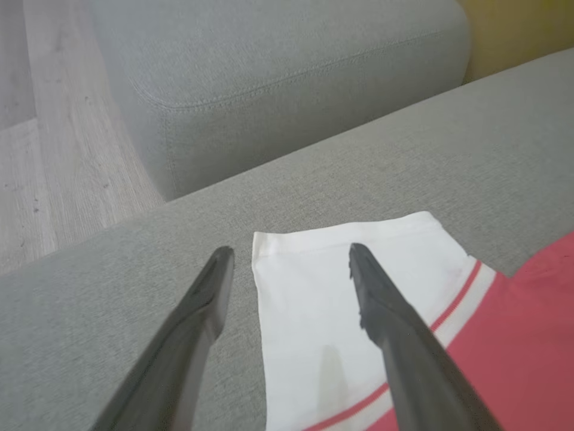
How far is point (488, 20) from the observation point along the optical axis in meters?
0.50

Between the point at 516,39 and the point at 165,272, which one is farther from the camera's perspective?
the point at 516,39

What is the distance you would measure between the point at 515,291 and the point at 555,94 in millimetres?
266

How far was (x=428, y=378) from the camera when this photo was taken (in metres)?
0.06

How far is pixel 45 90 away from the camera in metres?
0.88

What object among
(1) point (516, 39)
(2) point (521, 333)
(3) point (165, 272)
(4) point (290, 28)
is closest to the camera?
(2) point (521, 333)

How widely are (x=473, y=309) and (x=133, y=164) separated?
76.7 centimetres

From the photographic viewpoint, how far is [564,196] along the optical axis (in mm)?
221

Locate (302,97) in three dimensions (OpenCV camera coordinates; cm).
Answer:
(2.1, -15.6, 39.3)

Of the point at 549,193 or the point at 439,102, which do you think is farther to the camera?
the point at 439,102

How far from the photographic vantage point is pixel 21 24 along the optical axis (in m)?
1.09

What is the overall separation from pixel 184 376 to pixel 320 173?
8.14 inches

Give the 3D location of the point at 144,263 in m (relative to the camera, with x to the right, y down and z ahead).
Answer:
(-0.101, 0.034, 0.207)

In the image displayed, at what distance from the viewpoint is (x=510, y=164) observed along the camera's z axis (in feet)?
0.79

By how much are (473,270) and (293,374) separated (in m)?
0.13

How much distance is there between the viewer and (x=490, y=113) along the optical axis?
0.29m

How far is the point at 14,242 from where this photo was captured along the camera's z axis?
62.0 cm

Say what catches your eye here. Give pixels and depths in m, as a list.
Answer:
- white sleeve [314, 324]: 0.175 m
